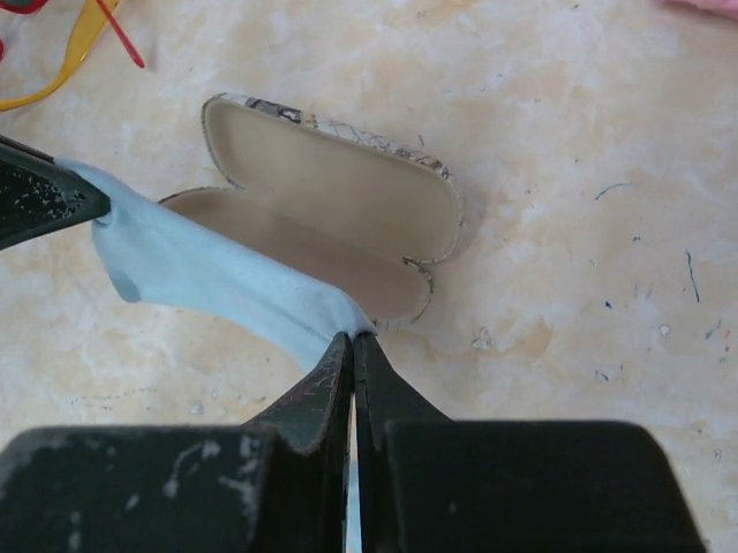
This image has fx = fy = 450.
I want to know how far the spot at pixel (664, 233) is from the camera. -> 216 mm
What's the depth of the spot at pixel (150, 105) in this frame? -> 323 mm
Find the depth of the spot at pixel (91, 295). -> 308 mm
How far away from the viewer does the spot at pixel (103, 89) sit? -> 339 mm
Give me the range from the camera to the spot at pixel (75, 39). -> 356 mm
Tell me how far into the scene the spot at pixel (672, 410) sits, measured from the camera. -> 202 mm
